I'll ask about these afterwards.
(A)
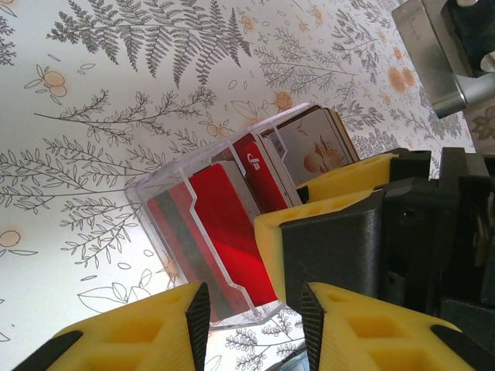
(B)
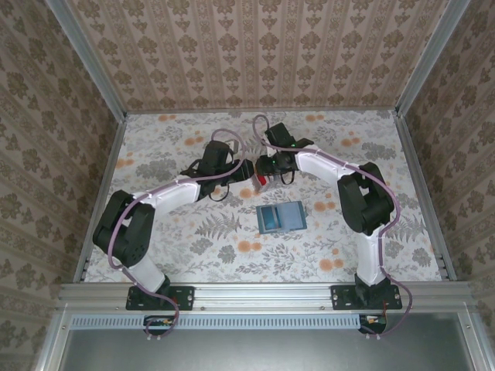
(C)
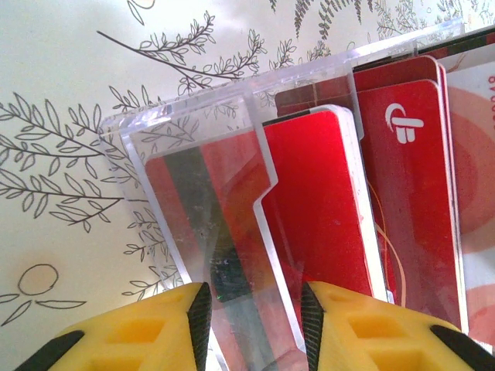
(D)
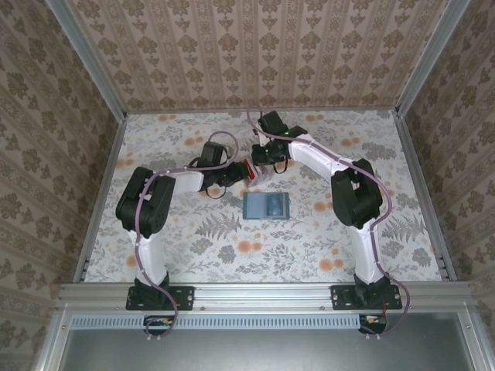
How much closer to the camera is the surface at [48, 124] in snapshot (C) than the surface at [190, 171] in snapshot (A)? 8.3 cm.
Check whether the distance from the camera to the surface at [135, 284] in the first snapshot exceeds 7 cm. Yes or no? Yes.
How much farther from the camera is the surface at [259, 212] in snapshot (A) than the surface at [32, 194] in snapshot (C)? 8.6 cm.
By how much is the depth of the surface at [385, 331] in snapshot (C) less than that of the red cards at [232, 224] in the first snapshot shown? 9.1 cm.
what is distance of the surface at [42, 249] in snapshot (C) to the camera 7.8 cm.
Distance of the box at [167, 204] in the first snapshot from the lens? 17.4 cm.
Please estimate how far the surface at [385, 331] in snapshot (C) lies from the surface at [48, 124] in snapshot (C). 9.7 cm.
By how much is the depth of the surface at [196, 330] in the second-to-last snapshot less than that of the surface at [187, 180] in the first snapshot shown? 7.8 cm.
